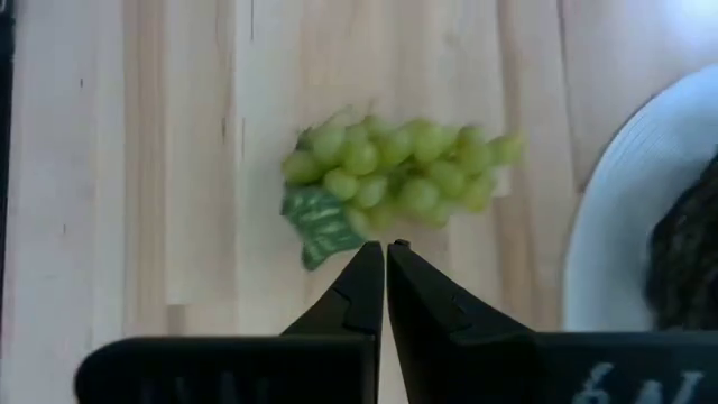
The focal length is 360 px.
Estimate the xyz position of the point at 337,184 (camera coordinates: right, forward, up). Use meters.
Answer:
(-0.010, 0.179, 0.007)

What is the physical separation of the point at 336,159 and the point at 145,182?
0.128 m

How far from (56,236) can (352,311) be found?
24.2 cm

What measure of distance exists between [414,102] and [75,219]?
0.737 ft

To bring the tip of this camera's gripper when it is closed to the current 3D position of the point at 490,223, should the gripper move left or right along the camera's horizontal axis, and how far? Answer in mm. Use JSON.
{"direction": "right", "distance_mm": 75}

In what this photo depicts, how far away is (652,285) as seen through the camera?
0.693 ft

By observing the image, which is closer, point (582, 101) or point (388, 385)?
point (388, 385)

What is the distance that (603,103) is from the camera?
9.55 inches

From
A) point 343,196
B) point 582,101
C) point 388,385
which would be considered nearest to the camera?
point 343,196

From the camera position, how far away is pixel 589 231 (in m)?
0.233

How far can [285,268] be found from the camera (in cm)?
22.6

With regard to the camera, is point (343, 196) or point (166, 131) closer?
point (343, 196)

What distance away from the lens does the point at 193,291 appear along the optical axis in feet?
0.734

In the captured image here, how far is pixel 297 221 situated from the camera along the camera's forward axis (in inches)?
7.44

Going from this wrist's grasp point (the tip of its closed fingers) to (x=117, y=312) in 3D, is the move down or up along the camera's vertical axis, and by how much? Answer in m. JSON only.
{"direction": "down", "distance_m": 0.051}

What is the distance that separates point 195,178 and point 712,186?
0.275 meters

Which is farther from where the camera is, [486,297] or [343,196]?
[486,297]

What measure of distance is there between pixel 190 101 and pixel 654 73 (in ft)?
1.019

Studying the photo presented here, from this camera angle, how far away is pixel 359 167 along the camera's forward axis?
184 millimetres

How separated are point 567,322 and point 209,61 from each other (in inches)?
11.10

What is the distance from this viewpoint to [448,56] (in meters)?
0.242

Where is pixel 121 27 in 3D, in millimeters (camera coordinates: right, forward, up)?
(-154, 236, 112)

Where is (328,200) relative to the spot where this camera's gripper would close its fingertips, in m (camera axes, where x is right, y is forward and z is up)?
(-0.025, 0.074, 0.018)

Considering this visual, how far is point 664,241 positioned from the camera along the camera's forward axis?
19.3 centimetres

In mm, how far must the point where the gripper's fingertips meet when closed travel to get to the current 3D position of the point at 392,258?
17

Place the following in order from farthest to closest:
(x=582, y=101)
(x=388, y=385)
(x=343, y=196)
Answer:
(x=582, y=101), (x=388, y=385), (x=343, y=196)

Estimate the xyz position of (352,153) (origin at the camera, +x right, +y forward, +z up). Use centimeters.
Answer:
(-0.2, 18.5, 2.3)
